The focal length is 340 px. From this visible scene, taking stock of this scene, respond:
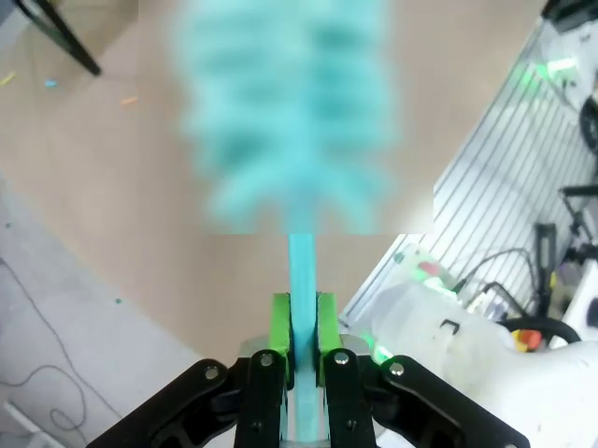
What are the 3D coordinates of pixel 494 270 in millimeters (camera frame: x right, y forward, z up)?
(408, 632, -86)

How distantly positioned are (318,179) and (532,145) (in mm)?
791

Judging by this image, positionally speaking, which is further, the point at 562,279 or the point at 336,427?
the point at 562,279

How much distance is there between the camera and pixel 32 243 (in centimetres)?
105.3

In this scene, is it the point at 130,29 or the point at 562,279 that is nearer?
the point at 130,29

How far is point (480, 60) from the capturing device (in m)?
0.45

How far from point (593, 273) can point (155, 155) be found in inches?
36.77

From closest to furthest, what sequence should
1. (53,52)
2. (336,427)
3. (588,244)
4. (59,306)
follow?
(336,427) < (53,52) < (588,244) < (59,306)

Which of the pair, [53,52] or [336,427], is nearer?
[336,427]

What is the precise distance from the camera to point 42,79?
313 millimetres

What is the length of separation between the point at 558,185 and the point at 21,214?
1810mm

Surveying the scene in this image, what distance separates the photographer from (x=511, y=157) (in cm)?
63.8

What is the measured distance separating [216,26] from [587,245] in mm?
902

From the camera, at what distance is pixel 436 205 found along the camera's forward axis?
0.60 metres

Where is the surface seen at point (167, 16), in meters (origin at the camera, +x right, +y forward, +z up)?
(-0.169, 0.347, 0.270)

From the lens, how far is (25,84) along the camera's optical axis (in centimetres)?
30.7

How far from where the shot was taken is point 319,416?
138 millimetres

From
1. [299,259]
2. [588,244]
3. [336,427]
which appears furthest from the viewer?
[588,244]

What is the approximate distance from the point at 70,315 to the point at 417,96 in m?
1.38

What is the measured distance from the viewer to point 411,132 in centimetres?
42.3

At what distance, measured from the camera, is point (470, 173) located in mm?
613

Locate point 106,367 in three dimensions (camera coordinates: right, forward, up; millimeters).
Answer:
(-807, 1162, -571)
